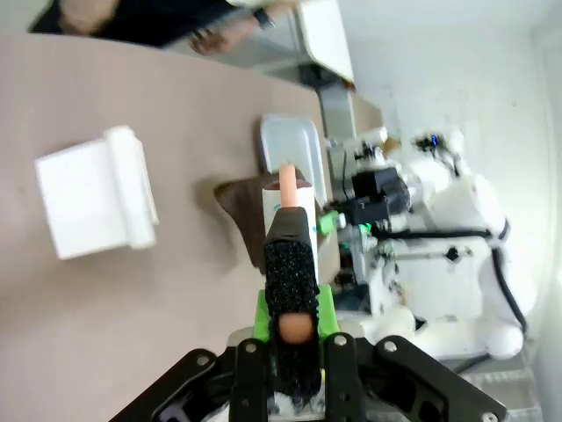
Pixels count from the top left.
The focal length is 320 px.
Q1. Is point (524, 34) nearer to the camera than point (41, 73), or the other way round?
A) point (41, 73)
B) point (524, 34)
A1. A)

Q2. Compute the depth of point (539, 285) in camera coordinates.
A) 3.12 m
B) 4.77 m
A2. A)

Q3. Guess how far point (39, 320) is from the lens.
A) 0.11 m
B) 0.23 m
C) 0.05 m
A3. B)

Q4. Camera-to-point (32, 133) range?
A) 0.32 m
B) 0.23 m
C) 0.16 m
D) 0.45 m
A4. B)

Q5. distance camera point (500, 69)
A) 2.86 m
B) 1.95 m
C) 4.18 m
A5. A)

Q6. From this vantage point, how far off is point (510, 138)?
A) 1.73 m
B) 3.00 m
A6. B)

